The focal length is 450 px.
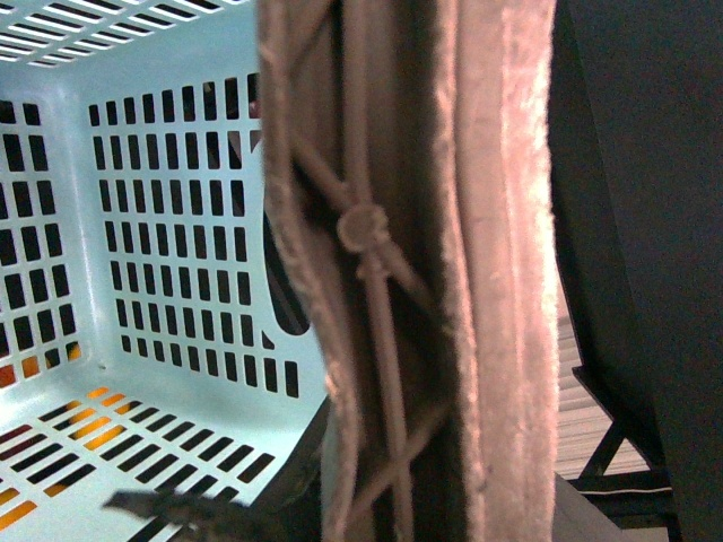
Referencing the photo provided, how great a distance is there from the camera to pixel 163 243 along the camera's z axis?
295mm

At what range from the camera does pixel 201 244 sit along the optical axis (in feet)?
0.941

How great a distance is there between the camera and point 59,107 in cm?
28.8

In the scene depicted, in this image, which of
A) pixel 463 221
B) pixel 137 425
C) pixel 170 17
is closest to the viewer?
pixel 463 221

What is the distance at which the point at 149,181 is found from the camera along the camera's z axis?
0.287 meters

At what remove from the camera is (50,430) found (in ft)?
0.948

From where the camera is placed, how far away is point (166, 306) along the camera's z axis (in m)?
0.308

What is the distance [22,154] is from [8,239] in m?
0.054

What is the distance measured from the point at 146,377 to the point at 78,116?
0.183 meters

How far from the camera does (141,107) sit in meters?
0.274

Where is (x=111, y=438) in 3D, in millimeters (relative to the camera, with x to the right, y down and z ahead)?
(-158, 102, 282)

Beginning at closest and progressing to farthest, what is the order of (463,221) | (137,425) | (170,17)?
1. (463,221)
2. (170,17)
3. (137,425)

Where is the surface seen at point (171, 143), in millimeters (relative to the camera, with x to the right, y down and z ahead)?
(-116, -82, 275)

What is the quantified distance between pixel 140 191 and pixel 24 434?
173mm

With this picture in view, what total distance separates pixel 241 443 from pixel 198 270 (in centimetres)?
11.2

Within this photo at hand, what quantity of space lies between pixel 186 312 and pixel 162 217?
6.4 centimetres

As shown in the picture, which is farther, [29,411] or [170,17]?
[29,411]

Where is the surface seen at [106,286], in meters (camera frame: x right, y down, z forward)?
(-0.183, 0.006, 0.323)

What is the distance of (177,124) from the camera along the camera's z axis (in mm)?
269

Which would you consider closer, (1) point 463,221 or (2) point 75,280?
(1) point 463,221

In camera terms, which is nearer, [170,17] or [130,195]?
[170,17]

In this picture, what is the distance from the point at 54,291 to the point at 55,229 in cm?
4.2

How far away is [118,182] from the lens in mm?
300
